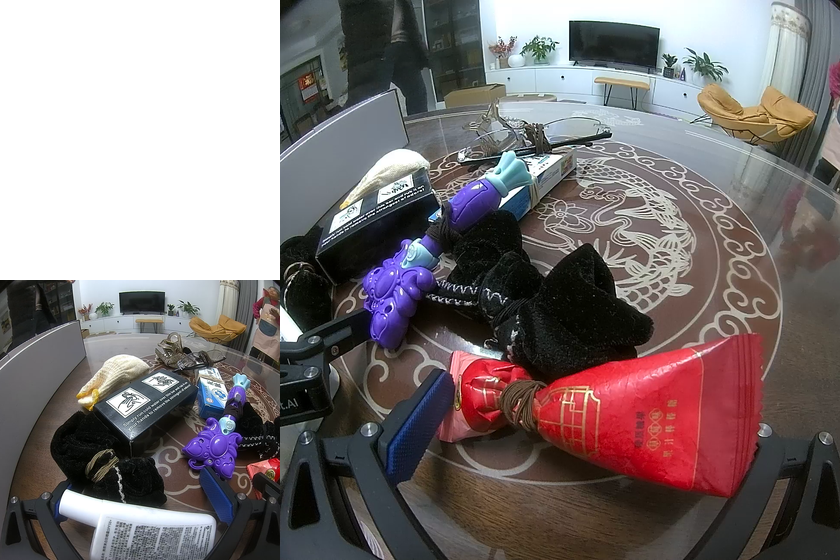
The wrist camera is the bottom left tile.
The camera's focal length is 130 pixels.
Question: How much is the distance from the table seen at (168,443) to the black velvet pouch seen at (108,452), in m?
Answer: 0.066 m

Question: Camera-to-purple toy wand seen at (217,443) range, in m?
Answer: 0.095 m

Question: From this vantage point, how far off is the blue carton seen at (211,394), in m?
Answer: 0.138 m

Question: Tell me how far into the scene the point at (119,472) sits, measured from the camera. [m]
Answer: 0.076 m

